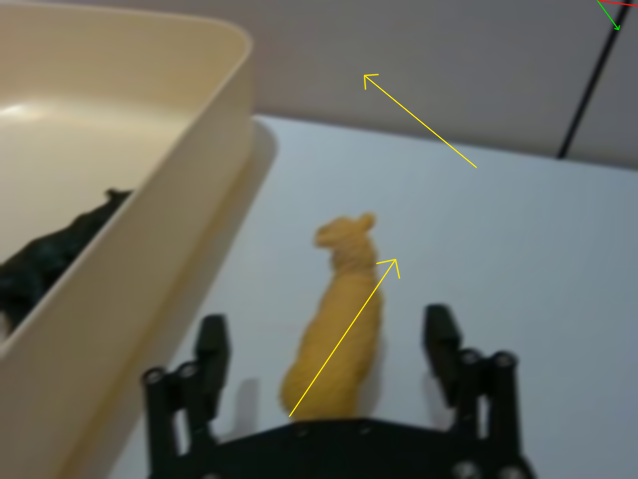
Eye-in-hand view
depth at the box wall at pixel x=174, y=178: 20.8 centimeters
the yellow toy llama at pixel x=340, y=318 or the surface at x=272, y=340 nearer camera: the yellow toy llama at pixel x=340, y=318
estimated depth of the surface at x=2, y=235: 28.0 centimeters
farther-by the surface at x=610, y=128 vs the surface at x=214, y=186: 6.2 centimeters
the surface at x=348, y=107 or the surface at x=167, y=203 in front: the surface at x=167, y=203
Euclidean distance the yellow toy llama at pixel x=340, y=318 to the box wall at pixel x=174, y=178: 9.9 centimeters
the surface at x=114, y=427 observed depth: 19.8 centimeters
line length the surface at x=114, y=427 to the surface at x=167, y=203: 9.9 centimeters
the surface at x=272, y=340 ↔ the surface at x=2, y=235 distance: 18.5 centimeters
